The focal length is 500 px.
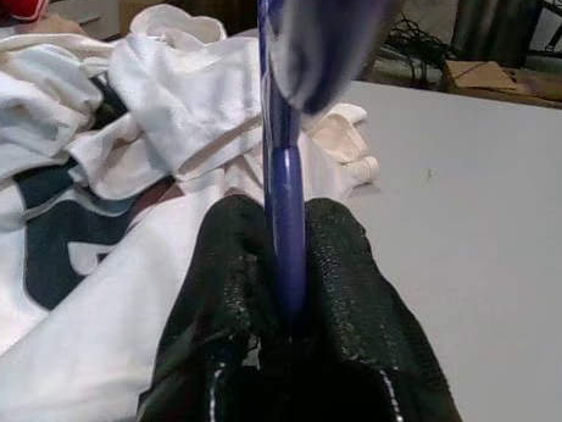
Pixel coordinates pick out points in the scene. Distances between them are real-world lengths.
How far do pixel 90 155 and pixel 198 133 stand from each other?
51 mm

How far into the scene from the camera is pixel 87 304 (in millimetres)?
176

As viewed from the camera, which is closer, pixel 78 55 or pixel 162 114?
pixel 162 114

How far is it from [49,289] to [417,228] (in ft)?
0.81

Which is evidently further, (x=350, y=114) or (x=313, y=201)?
(x=350, y=114)

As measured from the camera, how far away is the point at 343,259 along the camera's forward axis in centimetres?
7.2

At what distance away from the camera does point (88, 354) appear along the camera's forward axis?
0.16 meters

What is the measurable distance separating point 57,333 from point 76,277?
0.05 meters

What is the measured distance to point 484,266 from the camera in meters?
0.33

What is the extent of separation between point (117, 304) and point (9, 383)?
4.2 centimetres

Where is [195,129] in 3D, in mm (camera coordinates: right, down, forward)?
(-40, -38, 226)

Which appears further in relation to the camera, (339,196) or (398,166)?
(398,166)

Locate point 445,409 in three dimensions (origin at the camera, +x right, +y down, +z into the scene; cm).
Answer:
(1.9, 2.3, 6.0)

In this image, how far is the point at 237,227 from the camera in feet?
0.25

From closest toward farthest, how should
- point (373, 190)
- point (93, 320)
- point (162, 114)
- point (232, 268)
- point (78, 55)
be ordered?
point (232, 268) → point (93, 320) → point (162, 114) → point (78, 55) → point (373, 190)

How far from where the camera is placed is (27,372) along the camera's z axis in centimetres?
15.8

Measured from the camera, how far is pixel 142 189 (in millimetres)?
233

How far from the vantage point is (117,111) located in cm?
23.9

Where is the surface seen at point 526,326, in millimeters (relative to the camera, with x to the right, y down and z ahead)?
(136, 64, 287)

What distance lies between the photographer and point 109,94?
9.40 inches

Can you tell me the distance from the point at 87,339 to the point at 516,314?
0.24 meters

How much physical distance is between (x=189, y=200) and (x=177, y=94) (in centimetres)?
5.1

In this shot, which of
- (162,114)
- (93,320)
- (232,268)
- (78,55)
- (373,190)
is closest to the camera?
(232,268)
